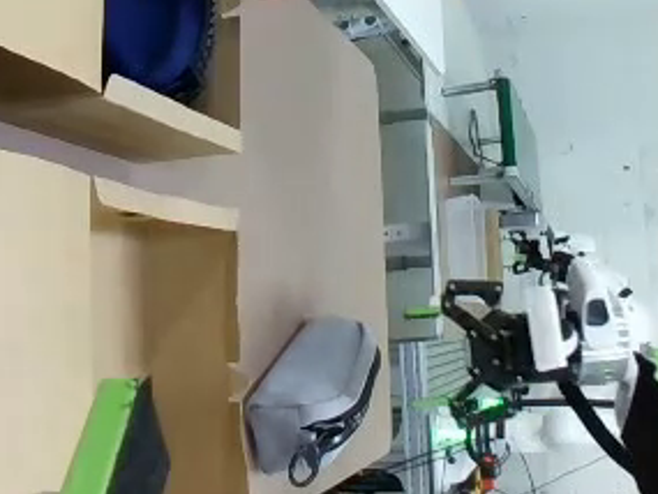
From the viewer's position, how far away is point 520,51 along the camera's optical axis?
13.072ft

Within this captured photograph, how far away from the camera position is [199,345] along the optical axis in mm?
603

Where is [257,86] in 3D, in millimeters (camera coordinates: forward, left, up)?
(844, 74, 163)

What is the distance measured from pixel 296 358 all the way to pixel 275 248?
11.6 cm

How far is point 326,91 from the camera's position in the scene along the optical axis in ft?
3.405

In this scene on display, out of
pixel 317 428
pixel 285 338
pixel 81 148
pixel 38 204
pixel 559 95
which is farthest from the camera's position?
pixel 559 95

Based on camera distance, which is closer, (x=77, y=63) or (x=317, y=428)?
(x=77, y=63)

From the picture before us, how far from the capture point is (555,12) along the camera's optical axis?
3888 mm

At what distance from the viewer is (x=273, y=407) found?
756 millimetres

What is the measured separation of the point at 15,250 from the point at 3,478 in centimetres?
10.2

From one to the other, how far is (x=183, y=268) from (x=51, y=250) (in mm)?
225

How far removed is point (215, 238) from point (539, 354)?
33.0 centimetres

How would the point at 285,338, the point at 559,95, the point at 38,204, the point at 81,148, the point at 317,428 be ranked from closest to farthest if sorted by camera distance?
the point at 38,204 < the point at 81,148 < the point at 317,428 < the point at 285,338 < the point at 559,95

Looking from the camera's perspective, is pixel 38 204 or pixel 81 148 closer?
pixel 38 204

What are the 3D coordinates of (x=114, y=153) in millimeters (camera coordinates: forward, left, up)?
(582, 154, 65)

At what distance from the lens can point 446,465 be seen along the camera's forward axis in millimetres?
2197

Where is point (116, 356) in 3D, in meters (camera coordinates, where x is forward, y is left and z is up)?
(0.579, 0.150, -0.079)

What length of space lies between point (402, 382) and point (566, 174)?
2105mm

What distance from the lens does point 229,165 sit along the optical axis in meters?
0.773

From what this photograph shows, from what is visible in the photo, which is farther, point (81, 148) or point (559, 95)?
point (559, 95)

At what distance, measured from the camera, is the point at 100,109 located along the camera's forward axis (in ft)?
1.494

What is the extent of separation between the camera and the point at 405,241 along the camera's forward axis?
213.3 centimetres

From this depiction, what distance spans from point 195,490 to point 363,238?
2.012 feet
